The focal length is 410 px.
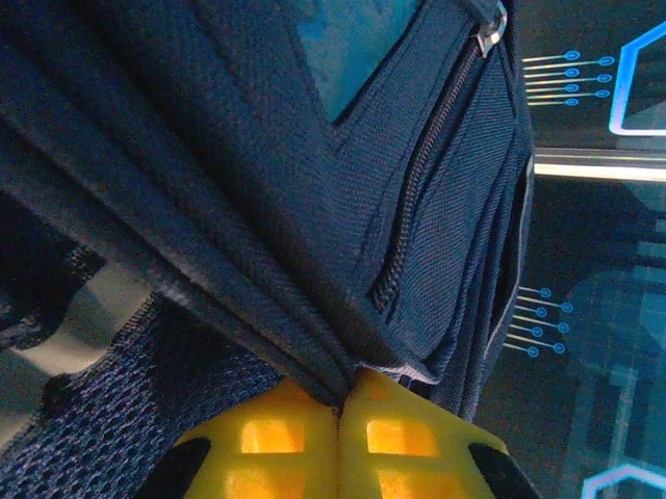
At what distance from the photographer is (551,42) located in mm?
517

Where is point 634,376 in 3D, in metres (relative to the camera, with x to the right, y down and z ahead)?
(0.494, 0.210, 0.657)

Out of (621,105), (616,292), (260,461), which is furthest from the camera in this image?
(616,292)

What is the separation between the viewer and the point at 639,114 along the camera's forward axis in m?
0.617

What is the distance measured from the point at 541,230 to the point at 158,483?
2.781 ft

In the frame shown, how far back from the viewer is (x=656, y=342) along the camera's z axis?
65.4cm

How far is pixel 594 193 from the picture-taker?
0.751 m

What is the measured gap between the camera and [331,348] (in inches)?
3.12

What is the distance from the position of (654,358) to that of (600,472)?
8.03 inches

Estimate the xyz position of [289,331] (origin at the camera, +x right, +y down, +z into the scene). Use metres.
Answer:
(-0.008, 0.015, 0.072)

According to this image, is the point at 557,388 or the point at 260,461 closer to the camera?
the point at 260,461

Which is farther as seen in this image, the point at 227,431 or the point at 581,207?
the point at 581,207

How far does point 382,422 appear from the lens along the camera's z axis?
0.071 meters

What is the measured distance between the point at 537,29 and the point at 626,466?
26.21 inches

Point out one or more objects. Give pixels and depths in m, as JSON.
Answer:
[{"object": "navy fabric", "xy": [312, 343], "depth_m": 0.076}]

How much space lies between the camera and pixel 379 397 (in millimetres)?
77

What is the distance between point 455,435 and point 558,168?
2.742 ft

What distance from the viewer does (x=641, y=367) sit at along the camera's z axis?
0.656m
